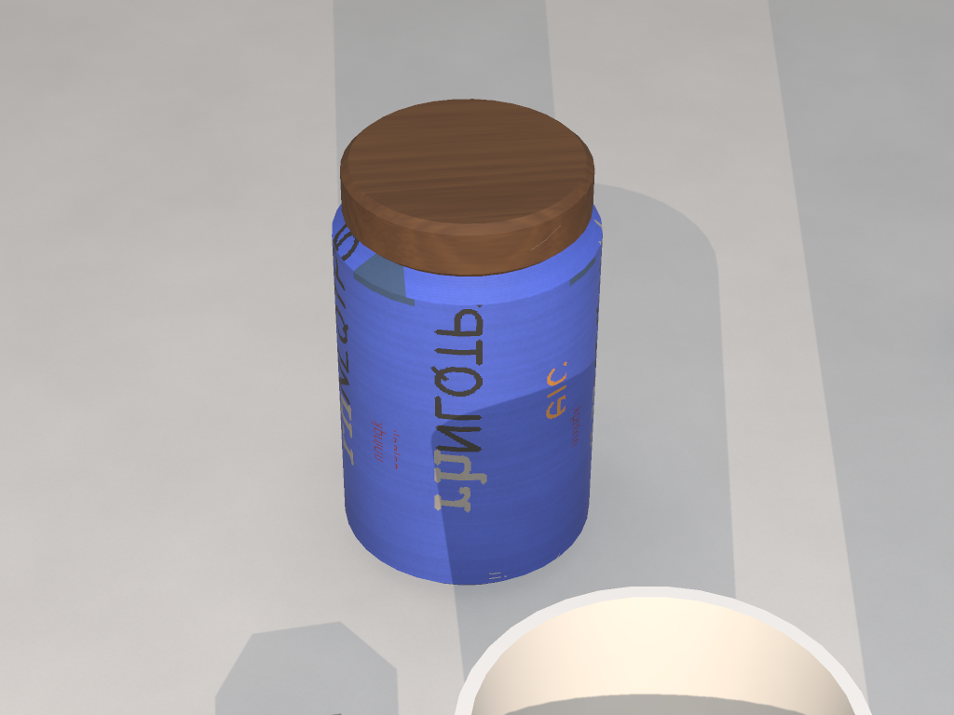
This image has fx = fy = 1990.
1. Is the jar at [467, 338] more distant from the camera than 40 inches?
No.
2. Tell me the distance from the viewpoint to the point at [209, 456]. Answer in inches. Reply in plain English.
Estimated at 22.7 inches.
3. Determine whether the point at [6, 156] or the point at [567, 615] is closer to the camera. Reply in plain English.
It looks like the point at [567, 615] is nearer.
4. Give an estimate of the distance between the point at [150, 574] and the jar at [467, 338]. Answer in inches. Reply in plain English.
That's roughly 4.8 inches.
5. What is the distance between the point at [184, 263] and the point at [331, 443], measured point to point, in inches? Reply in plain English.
Close to 4.2 inches.
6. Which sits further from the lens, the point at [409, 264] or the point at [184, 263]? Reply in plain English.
The point at [184, 263] is the farther one.
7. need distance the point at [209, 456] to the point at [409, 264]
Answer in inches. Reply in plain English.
Roughly 5.2 inches in a straight line.
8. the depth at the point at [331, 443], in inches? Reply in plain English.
Its depth is about 22.9 inches.
